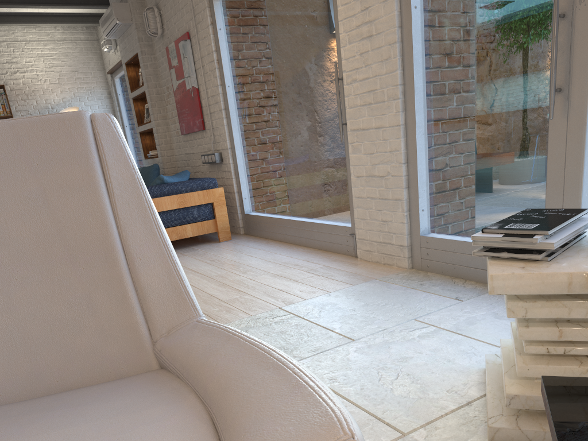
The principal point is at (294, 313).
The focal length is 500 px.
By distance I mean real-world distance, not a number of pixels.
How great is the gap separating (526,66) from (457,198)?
0.75 m

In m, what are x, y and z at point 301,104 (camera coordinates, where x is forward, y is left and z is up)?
(3.96, -0.06, 1.66)

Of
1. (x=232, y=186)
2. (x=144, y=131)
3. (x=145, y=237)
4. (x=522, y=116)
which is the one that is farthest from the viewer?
(x=144, y=131)

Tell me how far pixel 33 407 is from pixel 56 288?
0.26 meters

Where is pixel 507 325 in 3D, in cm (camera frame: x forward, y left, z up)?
(220, -94, -5)

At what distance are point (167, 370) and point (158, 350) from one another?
0.16ft

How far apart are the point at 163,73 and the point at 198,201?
2.30 meters

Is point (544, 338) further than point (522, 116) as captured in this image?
No

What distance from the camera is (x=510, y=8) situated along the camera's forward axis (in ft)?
7.62

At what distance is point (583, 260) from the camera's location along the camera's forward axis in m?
1.27

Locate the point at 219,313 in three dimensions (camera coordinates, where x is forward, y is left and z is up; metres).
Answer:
(2.87, 0.43, 0.00)

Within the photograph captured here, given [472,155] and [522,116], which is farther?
[472,155]

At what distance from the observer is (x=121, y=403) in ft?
3.22

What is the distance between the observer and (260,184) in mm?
4917

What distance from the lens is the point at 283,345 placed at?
230 cm

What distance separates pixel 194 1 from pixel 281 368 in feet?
17.0

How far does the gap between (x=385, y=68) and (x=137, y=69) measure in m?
5.08

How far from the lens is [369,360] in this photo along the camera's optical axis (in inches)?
80.1

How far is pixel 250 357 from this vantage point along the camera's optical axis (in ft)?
2.99

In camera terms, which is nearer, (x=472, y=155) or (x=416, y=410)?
(x=416, y=410)

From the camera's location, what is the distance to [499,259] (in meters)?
1.37

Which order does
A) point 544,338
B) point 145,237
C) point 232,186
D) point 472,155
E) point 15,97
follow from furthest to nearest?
1. point 15,97
2. point 232,186
3. point 472,155
4. point 544,338
5. point 145,237

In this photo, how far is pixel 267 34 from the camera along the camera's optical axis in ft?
13.5
